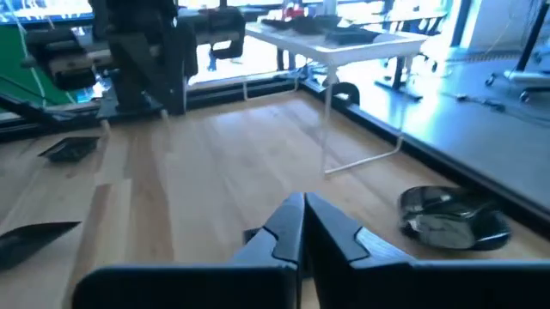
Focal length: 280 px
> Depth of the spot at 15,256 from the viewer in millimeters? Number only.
254
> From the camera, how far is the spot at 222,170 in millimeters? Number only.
383
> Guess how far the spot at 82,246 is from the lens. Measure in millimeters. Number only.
272
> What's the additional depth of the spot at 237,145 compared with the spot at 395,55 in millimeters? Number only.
135
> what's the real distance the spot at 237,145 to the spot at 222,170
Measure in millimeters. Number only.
71
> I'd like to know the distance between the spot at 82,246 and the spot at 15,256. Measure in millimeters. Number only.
52
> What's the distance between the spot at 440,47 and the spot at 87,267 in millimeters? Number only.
5016
